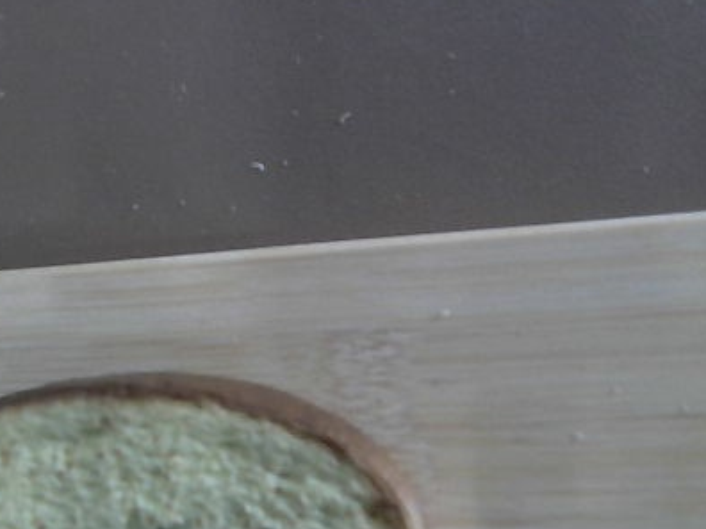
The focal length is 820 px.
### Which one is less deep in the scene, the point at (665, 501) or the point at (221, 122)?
The point at (665, 501)

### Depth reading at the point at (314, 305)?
0.166 metres

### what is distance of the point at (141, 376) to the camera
0.159 metres

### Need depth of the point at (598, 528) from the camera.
0.156 metres

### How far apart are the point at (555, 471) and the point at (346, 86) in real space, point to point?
0.089 metres

